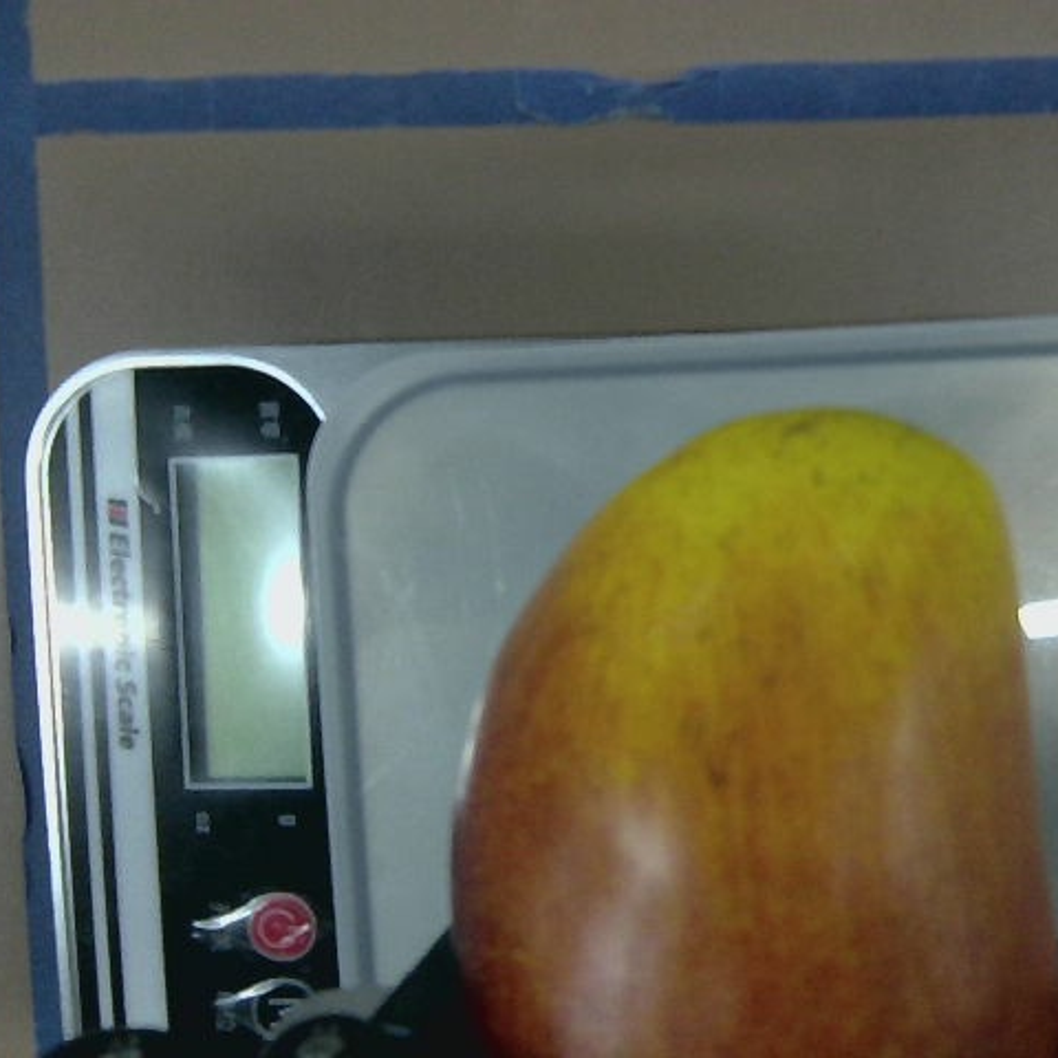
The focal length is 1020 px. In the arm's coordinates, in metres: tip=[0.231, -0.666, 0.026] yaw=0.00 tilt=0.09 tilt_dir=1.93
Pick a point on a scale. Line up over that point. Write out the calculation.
Scale: pixel (292, 545)
Spot straight below the gripper: (720, 839)
Gap right in the image ≈ -0.069 m
Gap up in the image ≈ 0.057 m
Image right, in the arm's axes = (cos(yaw), sin(yaw)) = (cos(0.00), sin(0.00)) = (1.000, 0.000)
Image up, in the arm's axes = (-sin(yaw), cos(yaw)) = (0.000, 1.000)
Move = gap right · image right + gap up · image up = -0.069 · (1.000, 0.000) + 0.057 · (0.000, 1.000) = (-0.069, 0.057) m
New position = tip + move = (0.231, -0.666) + (-0.069, 0.057) = (0.162, -0.609) m
Distance to move = √((-0.069)² + 0.057²) = 0.089 m
Lined up before moving (within 0.02 m)? 0.089 ≥ 0.02, so no
